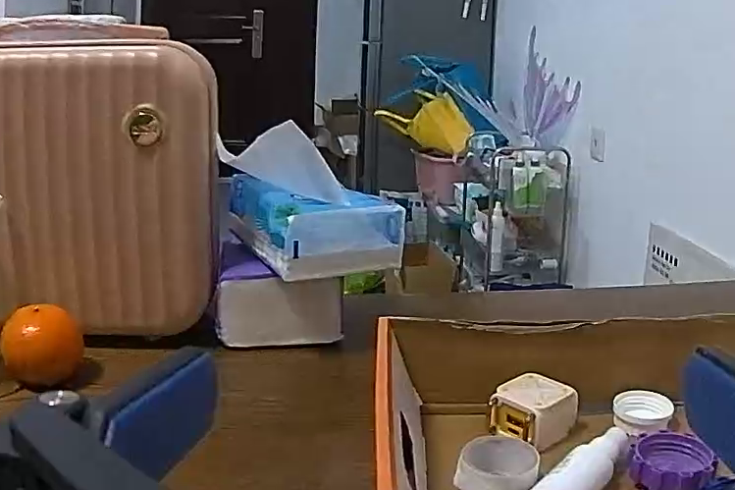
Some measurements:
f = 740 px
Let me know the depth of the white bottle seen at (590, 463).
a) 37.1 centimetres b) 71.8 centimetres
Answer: a) 37.1 centimetres
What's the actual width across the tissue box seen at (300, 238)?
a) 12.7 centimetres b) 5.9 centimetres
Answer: b) 5.9 centimetres
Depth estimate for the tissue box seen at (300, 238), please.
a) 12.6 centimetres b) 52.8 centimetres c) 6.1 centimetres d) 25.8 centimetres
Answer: b) 52.8 centimetres
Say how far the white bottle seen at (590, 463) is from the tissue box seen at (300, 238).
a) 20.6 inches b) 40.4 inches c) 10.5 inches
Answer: c) 10.5 inches
